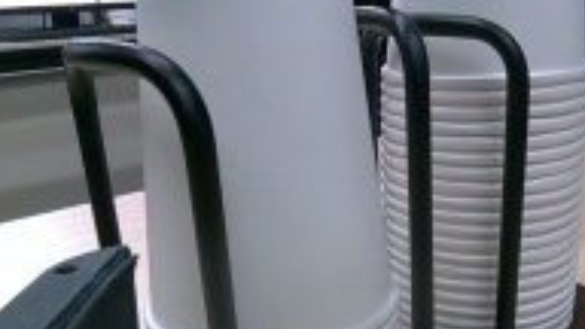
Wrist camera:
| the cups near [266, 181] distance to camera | 157 millimeters. |
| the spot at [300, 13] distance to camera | 154 millimeters. |
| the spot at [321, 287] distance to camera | 163 millimeters. |
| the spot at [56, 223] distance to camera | 466 millimeters. |
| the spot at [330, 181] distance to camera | 162 millimeters. |
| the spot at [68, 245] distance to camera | 422 millimeters. |
